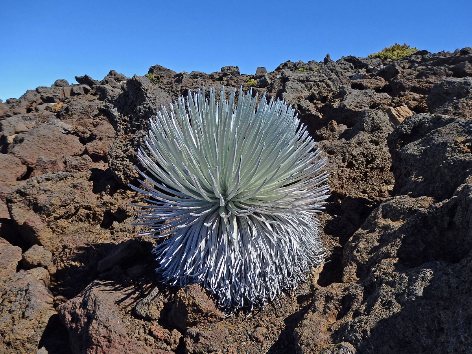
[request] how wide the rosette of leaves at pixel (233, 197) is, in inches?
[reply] 18.5in.
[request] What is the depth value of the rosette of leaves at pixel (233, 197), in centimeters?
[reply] 69.5cm.
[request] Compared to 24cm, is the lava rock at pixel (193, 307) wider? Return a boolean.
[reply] False
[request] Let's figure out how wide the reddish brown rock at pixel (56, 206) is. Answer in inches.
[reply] 10.7in.
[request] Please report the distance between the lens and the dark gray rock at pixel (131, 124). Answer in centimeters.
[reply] 109.3cm.
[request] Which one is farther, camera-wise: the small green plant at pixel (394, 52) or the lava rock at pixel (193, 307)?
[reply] The small green plant.
